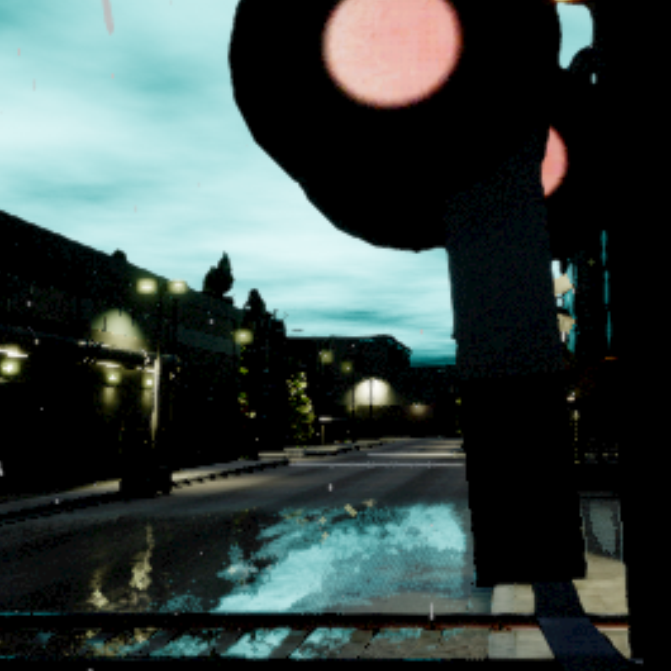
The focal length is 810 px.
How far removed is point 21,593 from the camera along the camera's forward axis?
15.7 m

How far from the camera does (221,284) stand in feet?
227

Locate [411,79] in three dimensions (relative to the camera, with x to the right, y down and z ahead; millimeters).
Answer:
(175, -575, 1748)

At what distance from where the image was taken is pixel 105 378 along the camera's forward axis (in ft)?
138

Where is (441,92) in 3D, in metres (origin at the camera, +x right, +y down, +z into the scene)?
(0.24, -0.55, 1.74)

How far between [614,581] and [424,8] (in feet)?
43.3

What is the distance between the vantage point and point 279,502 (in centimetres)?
3110

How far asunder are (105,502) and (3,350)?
22.4 ft

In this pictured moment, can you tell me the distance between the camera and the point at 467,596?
13883 millimetres

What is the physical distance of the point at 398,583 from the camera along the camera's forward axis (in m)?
15.2

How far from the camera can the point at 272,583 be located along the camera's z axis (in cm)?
1566

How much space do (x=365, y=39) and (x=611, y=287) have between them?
1746 mm

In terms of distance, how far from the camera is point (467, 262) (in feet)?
6.32

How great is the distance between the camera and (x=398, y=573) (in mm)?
16162

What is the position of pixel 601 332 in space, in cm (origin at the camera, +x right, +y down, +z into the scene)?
(913, -18, 2675)

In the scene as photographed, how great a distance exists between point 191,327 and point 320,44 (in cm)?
5170
